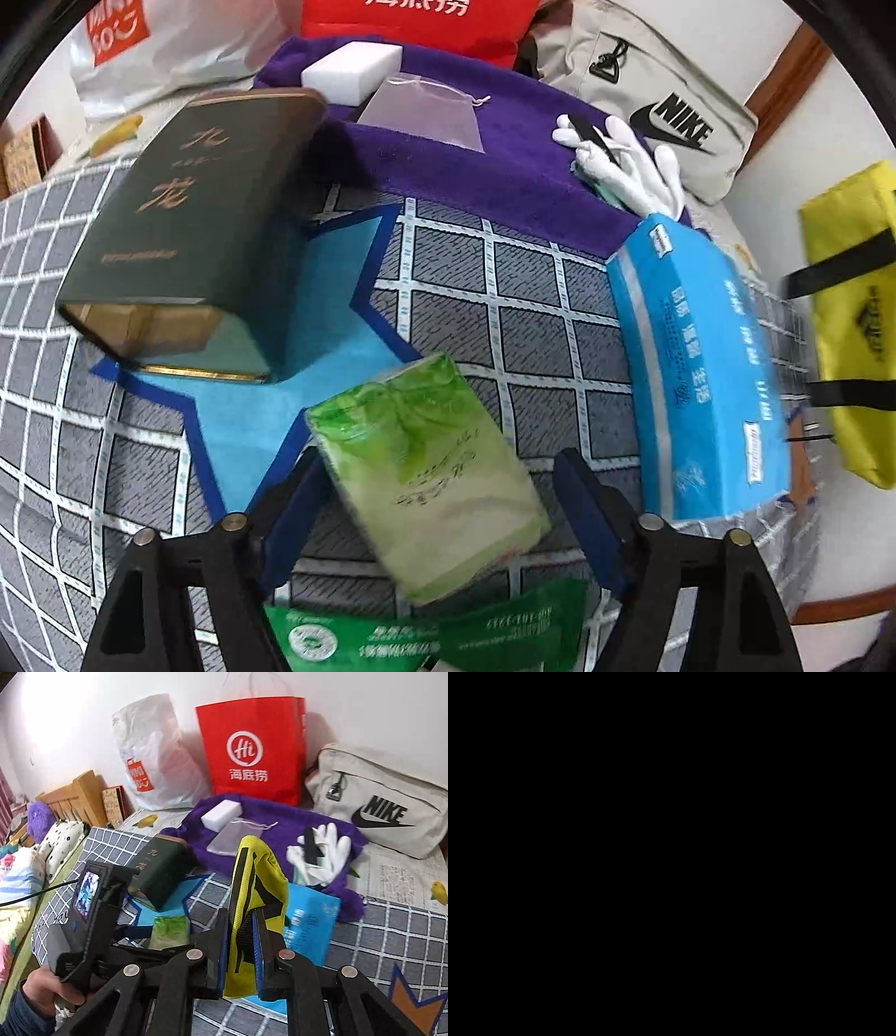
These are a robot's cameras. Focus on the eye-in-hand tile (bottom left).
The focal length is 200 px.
> Can you see whether pixel (x=247, y=932) or the blue pack near (x=312, y=922) is farther from the camera?
the blue pack near (x=312, y=922)
> Can you see whether pixel (x=191, y=773) or pixel (x=272, y=968) is farther from the camera?
pixel (x=191, y=773)
> Can you see whether the red paper bag near (x=253, y=747) or the beige Nike bag near (x=379, y=803) is farther from the camera?
the red paper bag
> Can you see whether pixel (x=296, y=708) or pixel (x=307, y=949) is farther from the camera?
pixel (x=296, y=708)
